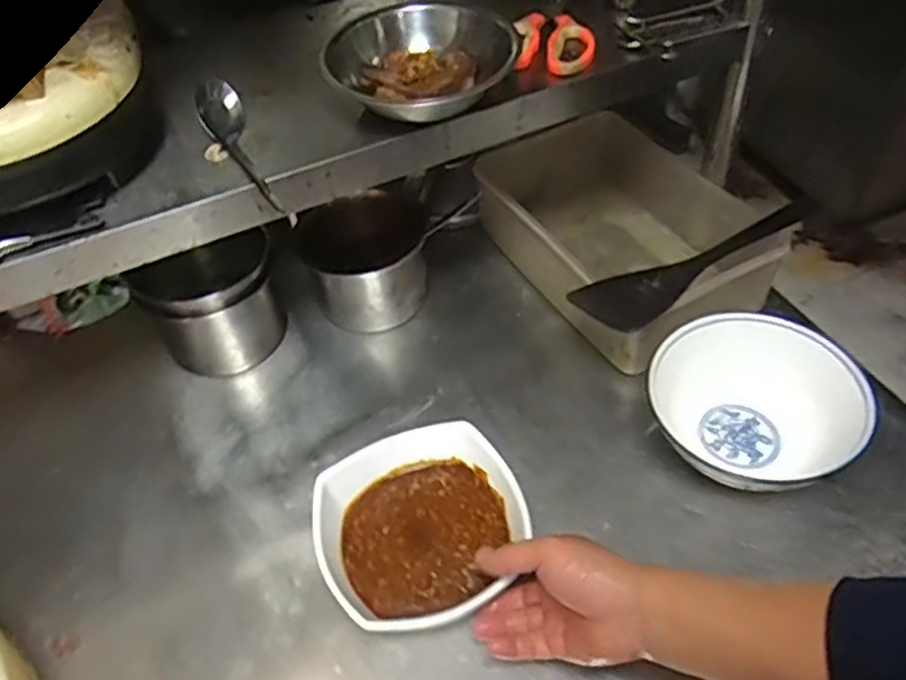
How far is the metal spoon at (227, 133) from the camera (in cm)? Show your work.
Edge pixels: (220, 78), (274, 209)
True size across the view: about 11.9 cm
Size in the image = sqrt((274 - 220)^2 + (209 - 78)^2) = 142 px
Focal length: about 740 px
Depth = focal length * true size / size in the image = 740 * 11.9 / 142 = 62.0 cm
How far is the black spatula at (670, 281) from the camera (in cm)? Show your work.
Edge pixels: (571, 304), (814, 205)
True size across the view: about 27.5 cm
Size in the image = sqrt((814 - 571)^2 + (304 - 205)^2) = 262 px
Depth = focal length * true size / size in the image = 740 * 27.5 / 262 = 77.7 cm
